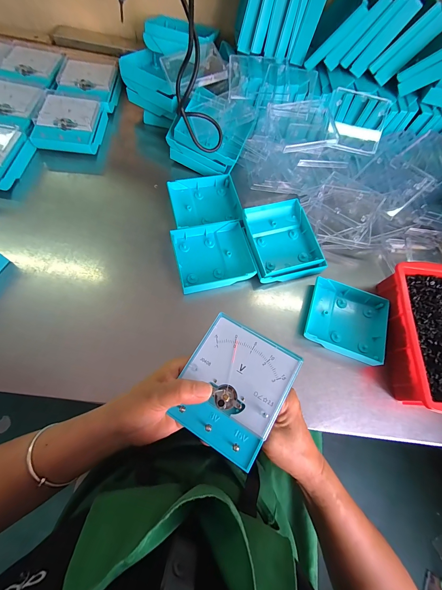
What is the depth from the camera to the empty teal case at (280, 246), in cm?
40.6
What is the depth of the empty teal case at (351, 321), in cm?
38.2
